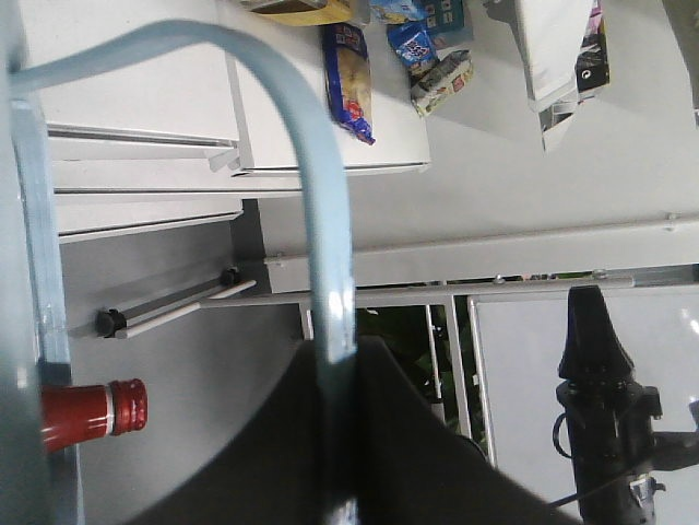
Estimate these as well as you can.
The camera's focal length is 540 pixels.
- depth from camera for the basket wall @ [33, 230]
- 23.8 cm
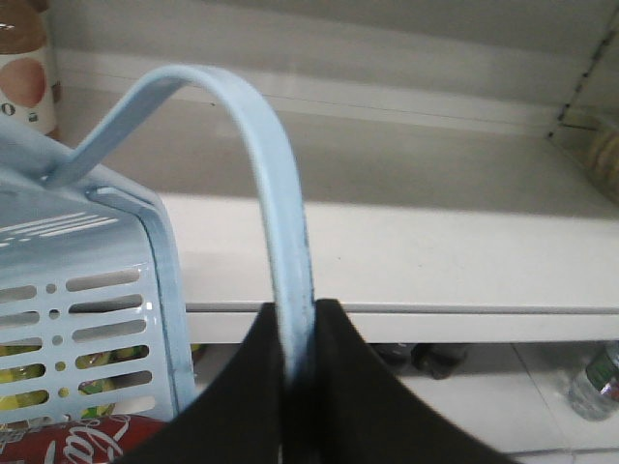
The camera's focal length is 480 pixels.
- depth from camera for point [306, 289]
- 9.5 cm
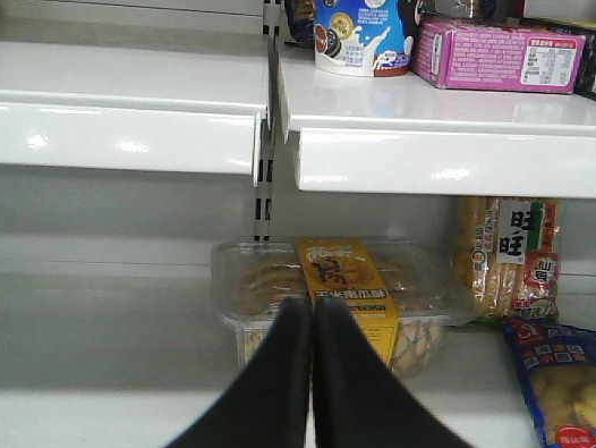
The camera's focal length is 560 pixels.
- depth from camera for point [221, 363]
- 55.5 cm
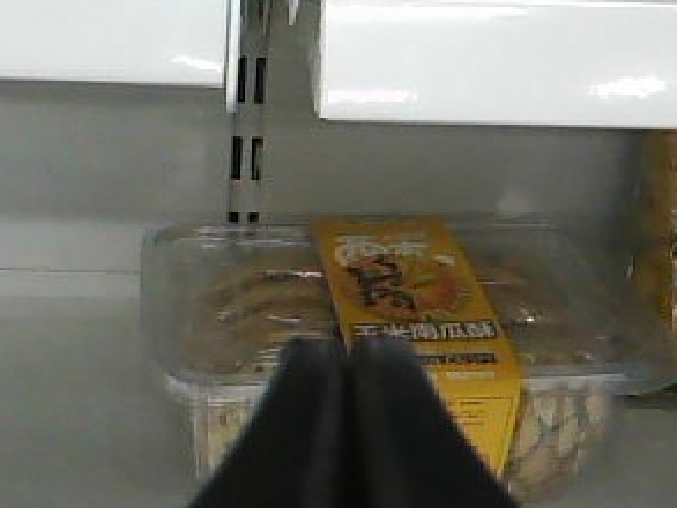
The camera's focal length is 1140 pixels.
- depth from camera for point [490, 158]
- 67.1 cm
